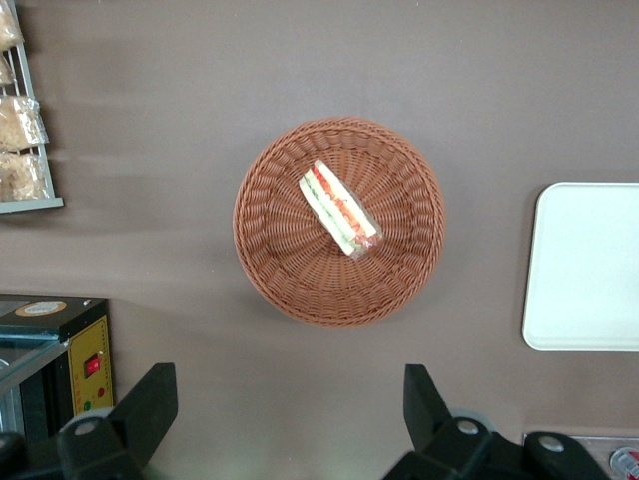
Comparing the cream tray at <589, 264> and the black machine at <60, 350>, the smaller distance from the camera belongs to the black machine.
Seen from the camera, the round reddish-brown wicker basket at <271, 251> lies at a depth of 0.59 m.
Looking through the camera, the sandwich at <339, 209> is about 0.49 m away.
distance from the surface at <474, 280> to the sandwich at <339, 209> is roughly 0.27 m
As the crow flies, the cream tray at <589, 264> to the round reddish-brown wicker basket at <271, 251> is 0.49 m.
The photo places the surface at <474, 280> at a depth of 0.61 m.
